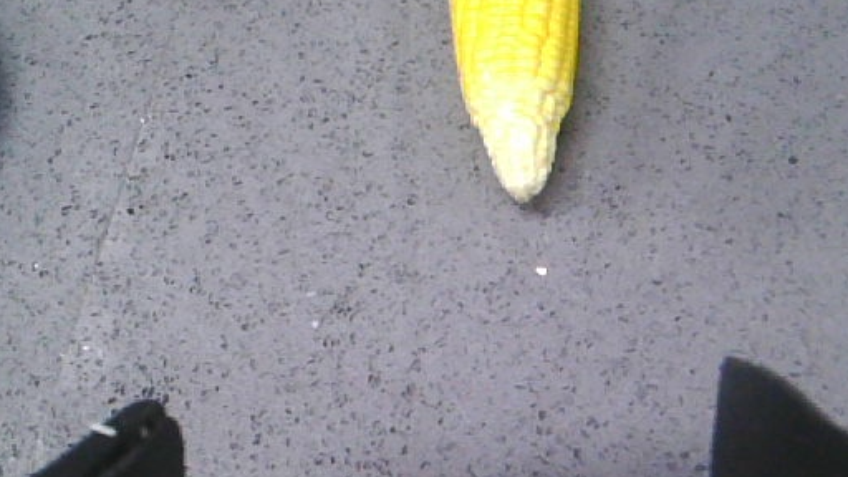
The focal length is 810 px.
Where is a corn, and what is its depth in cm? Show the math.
Location: (514, 0)
Opposite edges: (451, 27), (578, 27)
Apparent size = 578 - 451 = 127 px
True size ~ 4.5 cm
Depth = focal length * true size / apparent size = 810 * 4.5 / 127 = 28.7 cm
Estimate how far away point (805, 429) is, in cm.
9.6
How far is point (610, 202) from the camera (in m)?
0.29
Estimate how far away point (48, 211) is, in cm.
28.3
